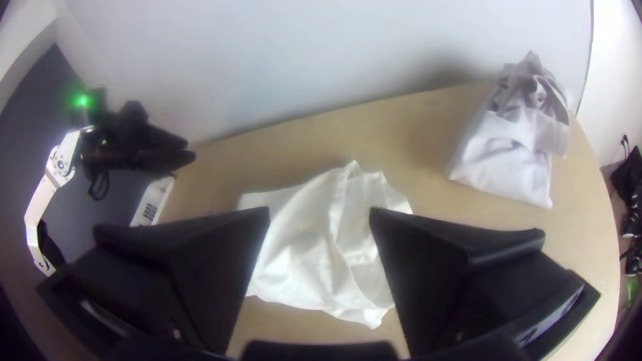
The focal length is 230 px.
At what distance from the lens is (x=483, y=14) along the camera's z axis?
36.0 cm

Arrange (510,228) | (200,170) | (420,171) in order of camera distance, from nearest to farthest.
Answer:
(510,228) < (420,171) < (200,170)

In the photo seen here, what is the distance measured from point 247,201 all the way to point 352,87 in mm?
426

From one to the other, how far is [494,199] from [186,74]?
0.923 meters

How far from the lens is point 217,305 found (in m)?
0.056

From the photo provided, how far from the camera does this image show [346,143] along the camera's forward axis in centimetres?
47.0

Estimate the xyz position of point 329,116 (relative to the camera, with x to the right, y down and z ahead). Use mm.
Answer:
(19, -89, 554)

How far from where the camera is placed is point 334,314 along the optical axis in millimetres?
240

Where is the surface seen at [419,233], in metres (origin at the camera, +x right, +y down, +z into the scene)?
(0.029, 0.024, 0.061)

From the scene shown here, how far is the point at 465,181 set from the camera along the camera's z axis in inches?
10.30

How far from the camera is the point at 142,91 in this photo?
2.644ft

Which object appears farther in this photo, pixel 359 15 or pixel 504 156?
pixel 359 15

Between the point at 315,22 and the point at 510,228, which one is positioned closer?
the point at 510,228

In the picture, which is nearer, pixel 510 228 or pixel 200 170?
pixel 510 228

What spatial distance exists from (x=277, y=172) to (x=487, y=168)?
41.6 cm

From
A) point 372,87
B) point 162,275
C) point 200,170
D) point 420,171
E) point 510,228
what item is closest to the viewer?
point 162,275

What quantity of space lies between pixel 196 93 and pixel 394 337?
92.1cm

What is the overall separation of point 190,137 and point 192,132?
0.051 metres

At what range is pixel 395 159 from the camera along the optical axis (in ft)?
1.265

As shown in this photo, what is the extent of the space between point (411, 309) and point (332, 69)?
60.4 centimetres

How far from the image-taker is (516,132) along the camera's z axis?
211 millimetres

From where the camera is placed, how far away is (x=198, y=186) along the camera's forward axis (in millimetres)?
661

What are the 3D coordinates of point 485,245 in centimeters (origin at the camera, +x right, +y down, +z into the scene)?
(3.9, 2.2, 4.1)
